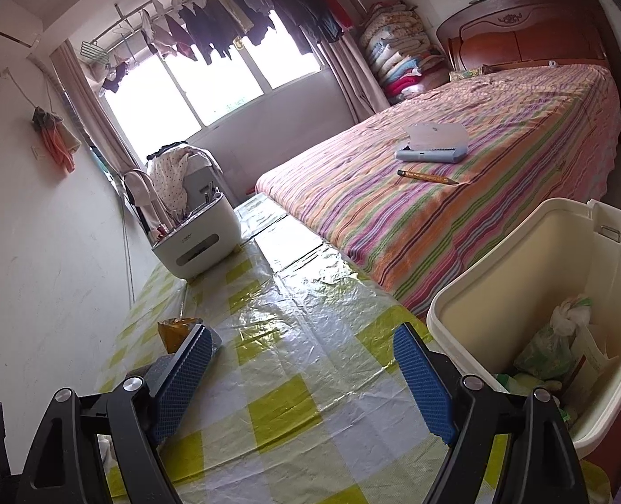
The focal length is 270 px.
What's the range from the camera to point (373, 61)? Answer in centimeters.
around 224.9 cm

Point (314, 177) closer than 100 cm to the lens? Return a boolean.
true

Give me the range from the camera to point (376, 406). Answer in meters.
around 0.155 m

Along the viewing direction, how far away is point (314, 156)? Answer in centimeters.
around 113.1 cm

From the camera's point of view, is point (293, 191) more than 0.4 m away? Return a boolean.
true

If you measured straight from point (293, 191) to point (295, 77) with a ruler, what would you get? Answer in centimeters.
around 238.2 cm

